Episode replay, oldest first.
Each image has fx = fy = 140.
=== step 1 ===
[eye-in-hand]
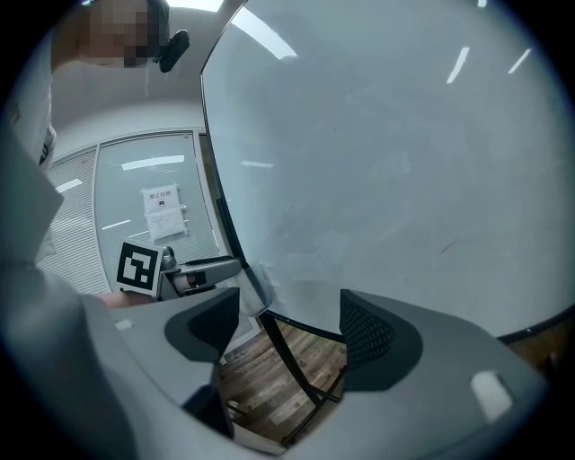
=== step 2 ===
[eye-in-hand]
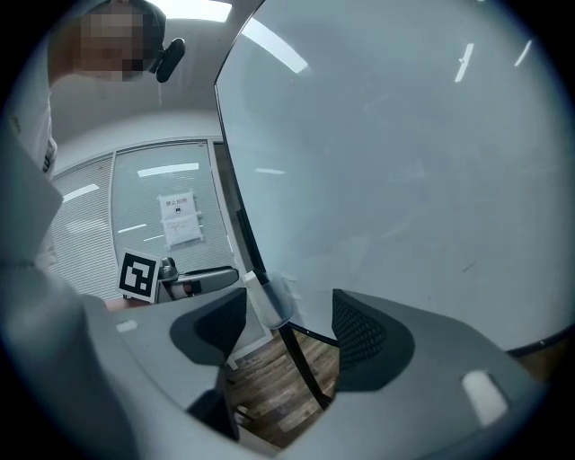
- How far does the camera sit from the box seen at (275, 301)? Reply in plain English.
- It's about 9.4in away.
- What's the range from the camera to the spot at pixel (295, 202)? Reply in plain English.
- Around 7.9in.
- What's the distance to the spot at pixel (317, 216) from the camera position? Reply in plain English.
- That's 7.0in.
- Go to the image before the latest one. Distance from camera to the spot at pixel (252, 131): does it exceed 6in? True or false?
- true
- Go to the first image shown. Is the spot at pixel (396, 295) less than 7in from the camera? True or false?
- true
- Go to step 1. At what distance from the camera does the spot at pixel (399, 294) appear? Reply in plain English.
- Approximately 4.3in.
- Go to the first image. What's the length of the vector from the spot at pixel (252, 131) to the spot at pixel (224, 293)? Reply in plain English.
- I get 9.1in.
